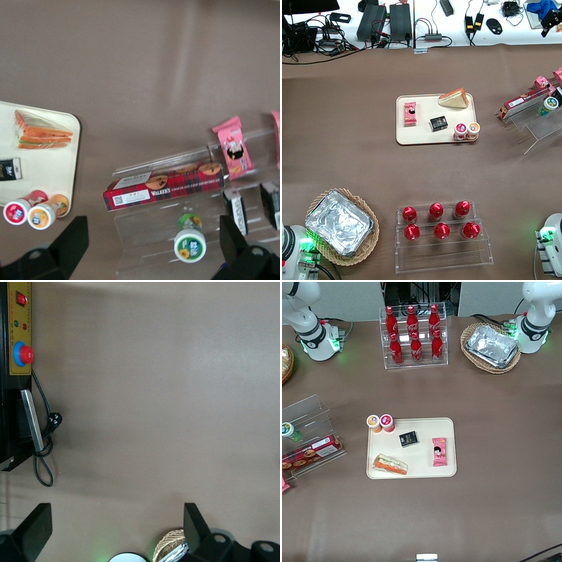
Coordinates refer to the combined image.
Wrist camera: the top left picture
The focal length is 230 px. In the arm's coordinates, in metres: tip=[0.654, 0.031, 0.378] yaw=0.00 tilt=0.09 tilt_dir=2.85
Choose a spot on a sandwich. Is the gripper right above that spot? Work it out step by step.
Sandwich: pixel (41, 132)
Going straight down, the gripper lands at: (180, 145)
Offset right in the picture ≈ -0.297 m
Offset up in the picture ≈ 0.040 m
Picture right, in the arm's axes = (cos(yaw), sin(yaw)) = (cos(0.00), sin(0.00)) = (1.000, 0.000)
Picture up, in the arm's axes = (-sin(yaw), cos(yaw)) = (0.000, 1.000)
Move = offset right × picture right + offset up × picture up = -0.297 × (1.000, 0.000) + 0.040 × (0.000, 1.000) = (-0.297, 0.040) m
Goal = tip + move = (0.654, 0.031) + (-0.297, 0.040) = (0.357, 0.071) m
Length of the move = √((-0.297)² + 0.040²) = 0.300 m
Lined up (within 0.02 m)? 0.300 ≥ 0.02, so no
